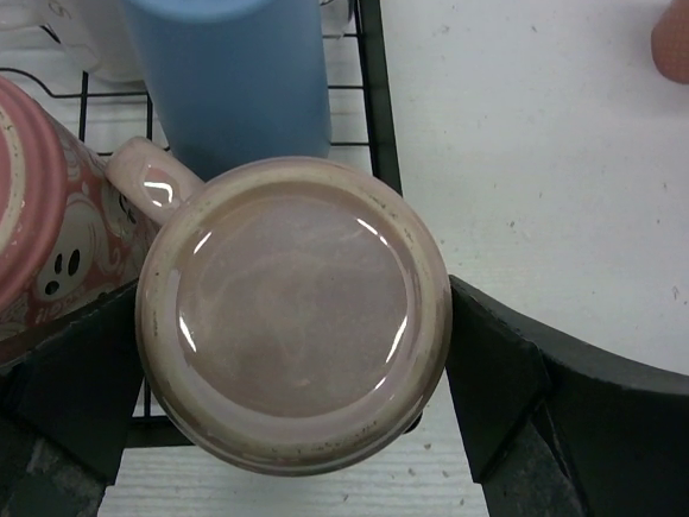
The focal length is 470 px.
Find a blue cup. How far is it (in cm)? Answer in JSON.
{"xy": [234, 55], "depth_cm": 13.5}
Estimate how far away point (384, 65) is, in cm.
22.2
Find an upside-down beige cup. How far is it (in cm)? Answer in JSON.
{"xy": [294, 315], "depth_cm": 11.2}
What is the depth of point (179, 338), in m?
0.110
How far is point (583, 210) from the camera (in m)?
0.274
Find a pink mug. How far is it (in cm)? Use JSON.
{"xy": [2, 197], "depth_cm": 11.8}
